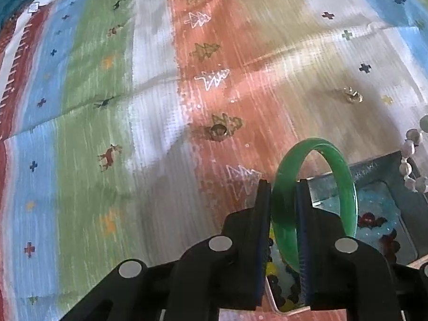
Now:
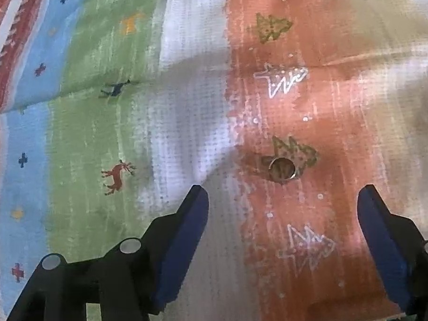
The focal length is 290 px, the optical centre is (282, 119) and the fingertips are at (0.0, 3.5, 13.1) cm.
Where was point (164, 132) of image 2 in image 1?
[140, 121]
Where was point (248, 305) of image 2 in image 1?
[204, 221]
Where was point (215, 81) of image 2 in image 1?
[171, 85]
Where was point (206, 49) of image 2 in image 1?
[163, 70]
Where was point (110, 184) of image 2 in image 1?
[104, 164]
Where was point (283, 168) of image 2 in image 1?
[219, 130]
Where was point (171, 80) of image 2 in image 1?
[141, 90]
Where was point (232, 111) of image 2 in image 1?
[183, 101]
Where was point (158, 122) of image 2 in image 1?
[135, 115]
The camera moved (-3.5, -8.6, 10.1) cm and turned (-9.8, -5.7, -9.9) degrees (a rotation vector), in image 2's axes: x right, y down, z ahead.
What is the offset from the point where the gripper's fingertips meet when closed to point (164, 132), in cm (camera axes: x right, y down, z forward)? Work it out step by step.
Same point in image 1: (140, 121)
Lens distortion: noticeable, but triangulation still works here
Corrected for the turn = (140, 121) rotated by (9.8, 5.7, 9.9) degrees = (178, 50)
Shift in y = 50 - 132 = -82 px
Pixels from centre = 50 - 119 = -69 px
Depth = (focal length * move down - pixels from centre * move ahead) / shift = (290 * (-8.6) - (-69) * 10.1) / (-82) = (-2494 - (-696.9)) / (-82) = -1797.1 / (-82) = 21.9 cm
Right of the camera ~ -9.4 cm
Down from the camera ~ 1.1 cm
Offset = (right, down, depth) - fingertips = (-9.4, 1.1, 21.9) - (0.0, 3.5, 13.1) = (-9.4, -2.4, 8.8) cm
Would closing now pinch that exact spot? no
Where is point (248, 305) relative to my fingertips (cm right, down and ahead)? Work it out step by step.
Same point in image 1: (204, 221)
Lens distortion: too large to triangulate
Depth ~ 16.8 cm
Right of the camera ~ -2.3 cm
Down from the camera ~ 12.7 cm
Offset = (right, down, depth) - fingertips = (-2.3, 12.7, 16.8) - (0.0, 3.5, 13.1) = (-2.3, 9.2, 3.7) cm
Would closing now pinch that exact spot? no
